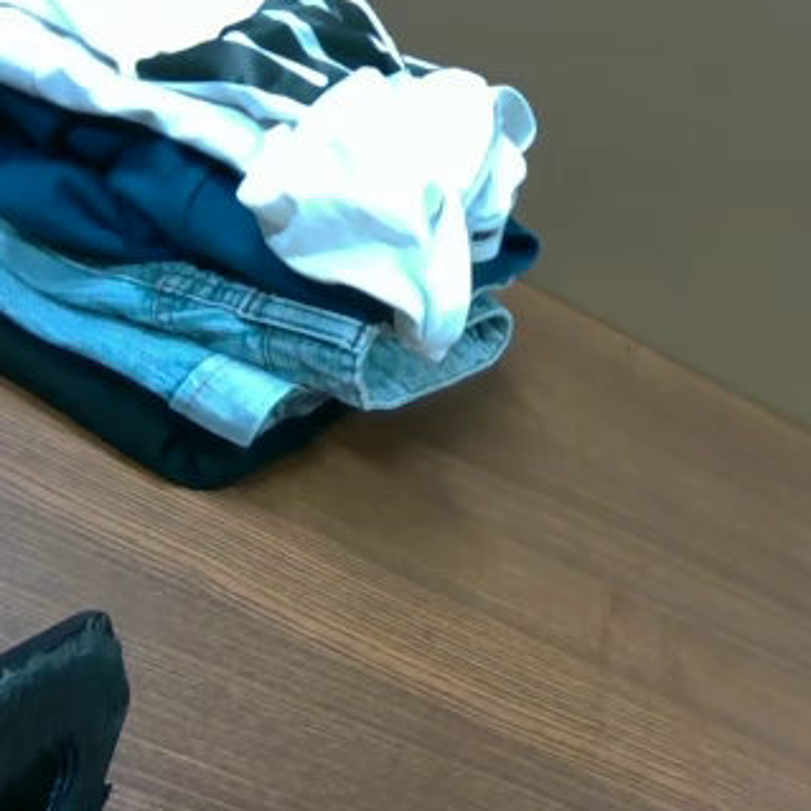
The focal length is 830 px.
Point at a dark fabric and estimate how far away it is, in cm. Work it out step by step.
Pixel: (113, 194)
Edges: (73, 254), (158, 136)
Size in the image = sqrt((158 - 73)^2 + (254 - 136)^2) = 145 px
Real size ≈ 5.9 cm
Distance from the camera = focal length * real size / size in the image = 830 * 5.9 / 145 = 33.8 cm
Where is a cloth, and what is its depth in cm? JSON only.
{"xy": [250, 59], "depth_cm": 31.7}
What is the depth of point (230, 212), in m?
0.308
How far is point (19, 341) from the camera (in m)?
0.313
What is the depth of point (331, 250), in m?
0.291
